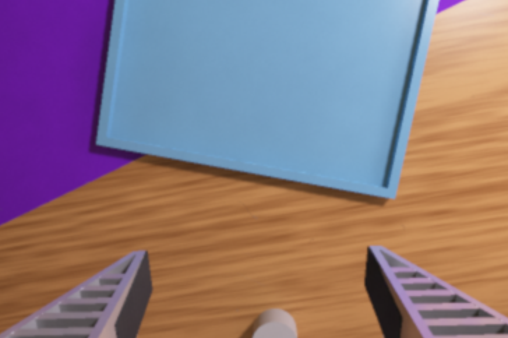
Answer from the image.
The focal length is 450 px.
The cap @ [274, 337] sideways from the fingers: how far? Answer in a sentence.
To line the gripper up with the cap @ [274, 337], it needs to move 0.5 in to the right.
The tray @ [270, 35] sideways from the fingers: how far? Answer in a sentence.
To line the gripper up with the tray @ [270, 35], it needs to move 0.4 in to the right.
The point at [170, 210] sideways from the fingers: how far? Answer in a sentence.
To line the gripper up with the point at [170, 210], it needs to move 2.5 in to the left.
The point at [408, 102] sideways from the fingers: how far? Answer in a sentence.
To line the gripper up with the point at [408, 102], it needs to move 4.1 in to the right.
